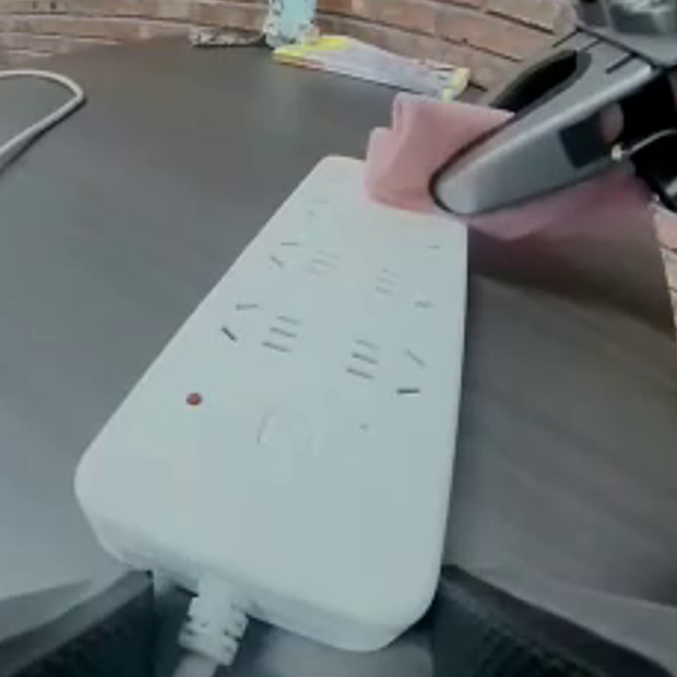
<question>From this photo, how wide is the power strip @ x=276, y=459 in millimeters?</question>
<answer>85</answer>
<question>I'm trying to figure out if the power strip @ x=276, y=459 or the pink cloth @ x=427, y=134 is closer to the camera. Which?</question>
<answer>power strip</answer>
